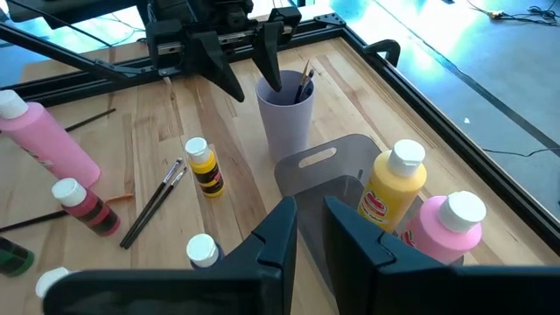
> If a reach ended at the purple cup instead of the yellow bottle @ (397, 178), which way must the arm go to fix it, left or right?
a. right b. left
a. right
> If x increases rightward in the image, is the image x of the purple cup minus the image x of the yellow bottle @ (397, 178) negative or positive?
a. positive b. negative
b. negative
